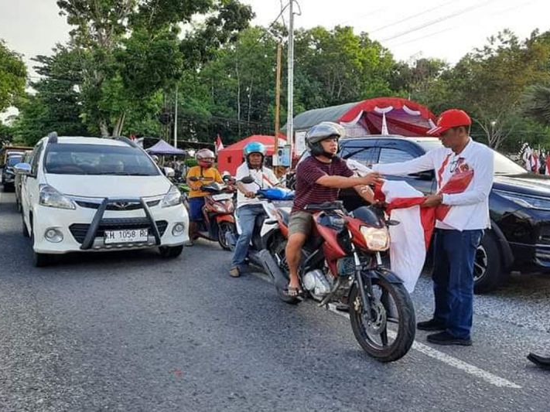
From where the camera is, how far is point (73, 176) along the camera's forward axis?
5.89m

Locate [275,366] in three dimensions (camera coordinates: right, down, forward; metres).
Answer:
(0.00, 1.09, 3.14)

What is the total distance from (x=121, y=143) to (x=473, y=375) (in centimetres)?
597

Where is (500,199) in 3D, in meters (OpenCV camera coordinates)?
(2.39, -0.07, 4.95)

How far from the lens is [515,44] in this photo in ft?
90.8

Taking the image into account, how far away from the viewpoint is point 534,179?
5420 mm

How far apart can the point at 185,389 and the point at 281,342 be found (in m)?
0.99

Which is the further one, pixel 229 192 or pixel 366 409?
pixel 229 192

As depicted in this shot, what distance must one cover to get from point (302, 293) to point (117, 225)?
104 inches

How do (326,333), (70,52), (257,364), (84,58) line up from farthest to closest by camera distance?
(70,52), (84,58), (326,333), (257,364)

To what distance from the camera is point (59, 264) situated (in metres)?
5.79

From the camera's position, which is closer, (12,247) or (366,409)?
(366,409)

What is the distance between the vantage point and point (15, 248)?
6.97 metres

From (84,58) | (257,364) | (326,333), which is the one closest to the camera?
(257,364)

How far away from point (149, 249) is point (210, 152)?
1717 millimetres

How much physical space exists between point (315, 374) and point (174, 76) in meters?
16.3

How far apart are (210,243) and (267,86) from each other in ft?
131

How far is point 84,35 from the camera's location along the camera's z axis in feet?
70.4

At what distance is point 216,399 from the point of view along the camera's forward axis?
2688 mm

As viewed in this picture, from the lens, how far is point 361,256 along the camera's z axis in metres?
3.35

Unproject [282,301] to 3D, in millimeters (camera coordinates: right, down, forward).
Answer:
(76, 954, 4627)

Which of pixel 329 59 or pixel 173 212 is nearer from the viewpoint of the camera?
pixel 173 212

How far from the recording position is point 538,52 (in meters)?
26.8
